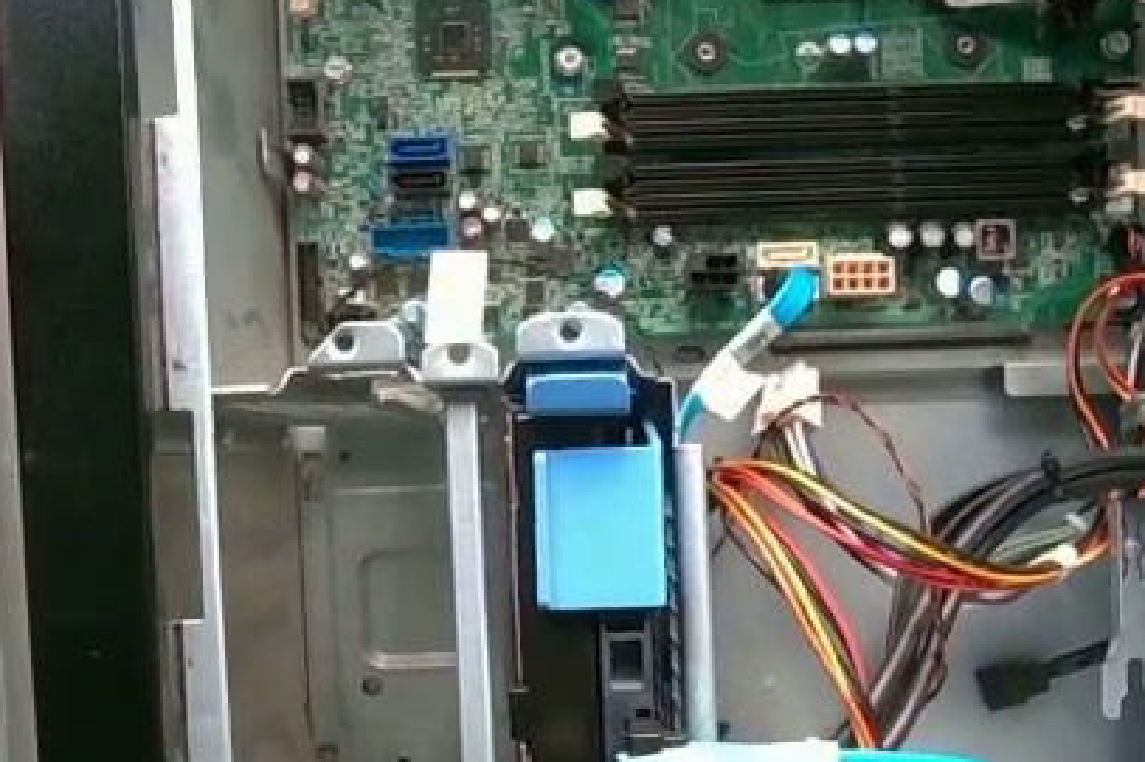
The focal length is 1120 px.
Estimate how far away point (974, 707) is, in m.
0.339
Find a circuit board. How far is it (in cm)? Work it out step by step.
Location: (468, 15)
Edge pixels: (288, 70), (1132, 70)
Span in the image = 1132 − 288 = 844 px
True span ≈ 24.0 cm
Distance from the camera = focal length × true span / span in the image = 1120 × 24.0 / 844 = 31.8 cm
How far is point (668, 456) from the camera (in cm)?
18.6
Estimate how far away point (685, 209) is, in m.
0.309
